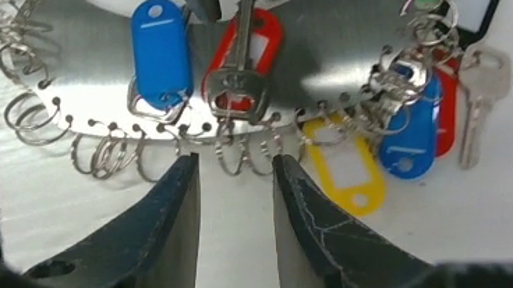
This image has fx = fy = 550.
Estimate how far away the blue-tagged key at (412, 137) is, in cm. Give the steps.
Actual size ~ 4.4 cm
Edge pixels: (397, 177), (437, 77)
Size in pixels = sqrt((437 - 397)**2 + (177 - 77)**2) = 108 px
Depth = focal length * actual size / size in pixels = 550 * 4.4 / 108 = 22.4 cm
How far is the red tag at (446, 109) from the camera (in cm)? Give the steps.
Actual size ~ 3.8 cm
Edge pixels: (446, 61), (446, 152)
Size in pixels = 152 - 61 = 91 px
Depth = focal length * actual size / size in pixels = 550 * 3.8 / 91 = 23.0 cm
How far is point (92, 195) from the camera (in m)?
0.221
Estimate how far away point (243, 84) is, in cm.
22.0
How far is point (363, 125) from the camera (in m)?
0.221
